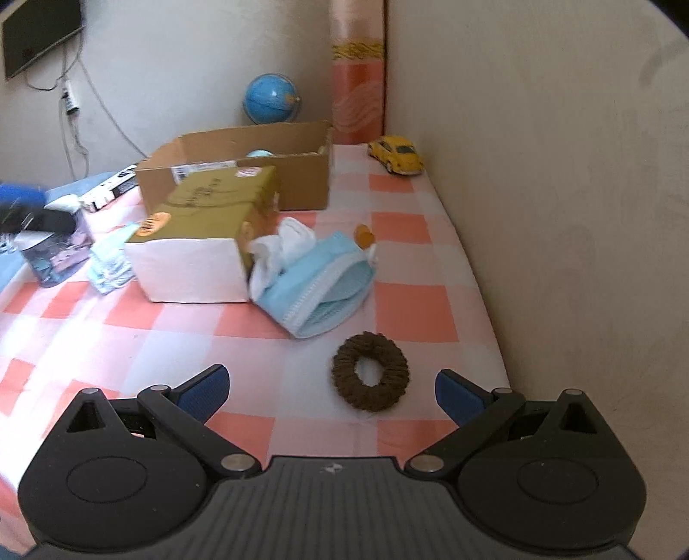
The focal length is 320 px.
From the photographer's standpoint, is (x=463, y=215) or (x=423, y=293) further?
(x=463, y=215)

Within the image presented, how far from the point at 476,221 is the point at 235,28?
129.5 cm

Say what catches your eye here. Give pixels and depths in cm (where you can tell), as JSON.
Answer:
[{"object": "open cardboard box", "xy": [304, 181], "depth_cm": 30.9}, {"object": "globe", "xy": [269, 98], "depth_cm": 95.9}, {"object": "brown knitted hair ring", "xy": [370, 371]}, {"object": "gold tissue pack", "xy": [211, 228], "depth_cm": 20.3}, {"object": "yellow toy car", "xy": [398, 155], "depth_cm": 39.3}]

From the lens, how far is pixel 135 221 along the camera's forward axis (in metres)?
0.351

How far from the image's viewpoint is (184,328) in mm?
217

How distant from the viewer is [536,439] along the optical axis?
0.057 m

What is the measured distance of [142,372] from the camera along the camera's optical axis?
7.36 inches

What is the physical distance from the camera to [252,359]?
0.196 meters

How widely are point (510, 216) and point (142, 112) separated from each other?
1571mm

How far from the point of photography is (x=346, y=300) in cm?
21.2

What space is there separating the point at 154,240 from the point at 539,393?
26.6 centimetres

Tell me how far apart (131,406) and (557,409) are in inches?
4.72

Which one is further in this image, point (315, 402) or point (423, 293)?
point (423, 293)

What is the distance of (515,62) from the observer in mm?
151

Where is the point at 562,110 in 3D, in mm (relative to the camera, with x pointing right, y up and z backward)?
(124, 100, -118)

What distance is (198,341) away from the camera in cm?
20.8

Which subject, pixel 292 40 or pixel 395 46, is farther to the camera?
pixel 292 40

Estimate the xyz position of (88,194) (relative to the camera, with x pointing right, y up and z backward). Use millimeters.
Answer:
(-416, 171, -408)
